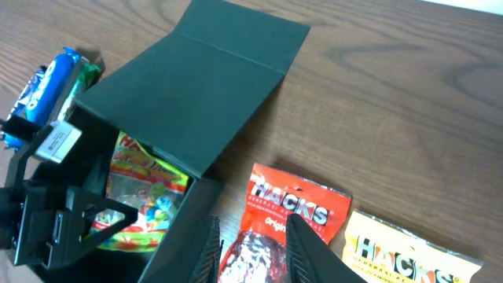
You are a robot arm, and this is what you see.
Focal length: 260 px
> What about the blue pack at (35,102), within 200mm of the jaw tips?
No
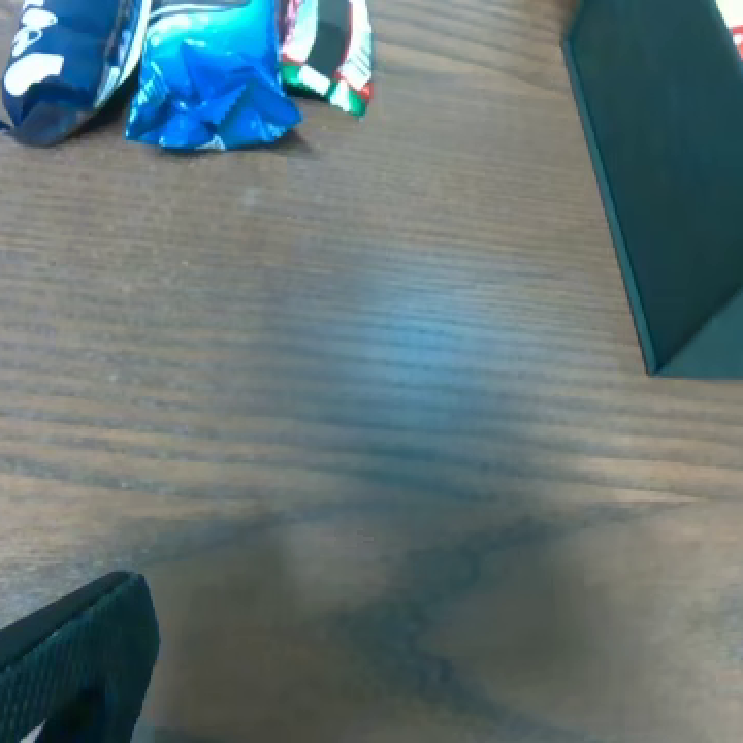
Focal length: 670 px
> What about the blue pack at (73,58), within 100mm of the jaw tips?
No
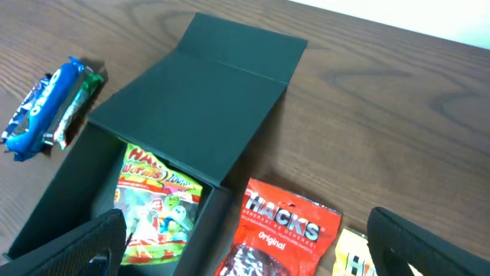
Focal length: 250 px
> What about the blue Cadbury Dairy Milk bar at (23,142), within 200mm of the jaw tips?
No
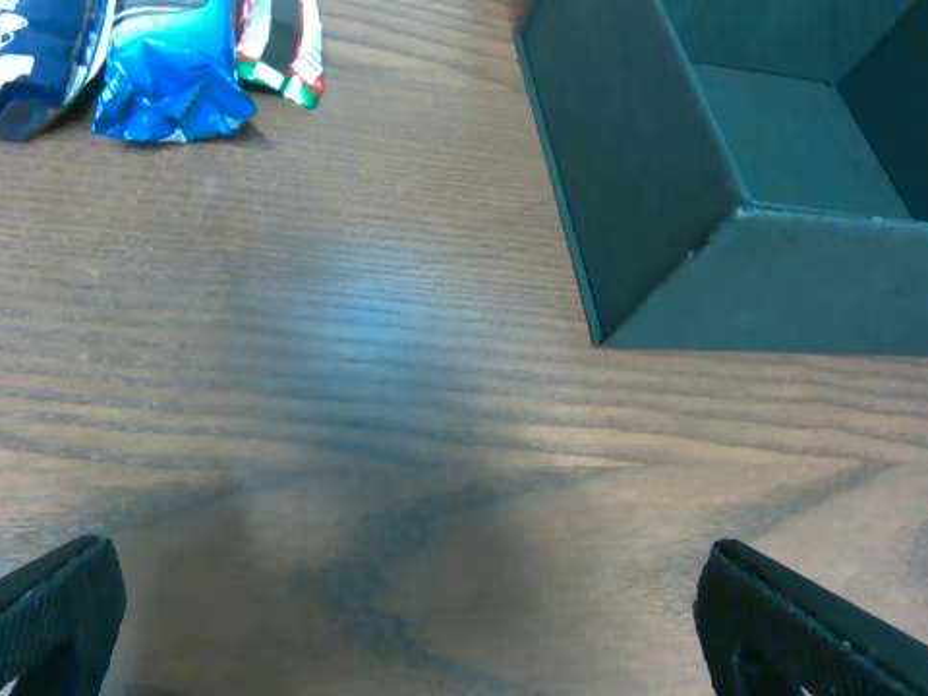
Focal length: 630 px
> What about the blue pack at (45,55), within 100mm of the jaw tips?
No
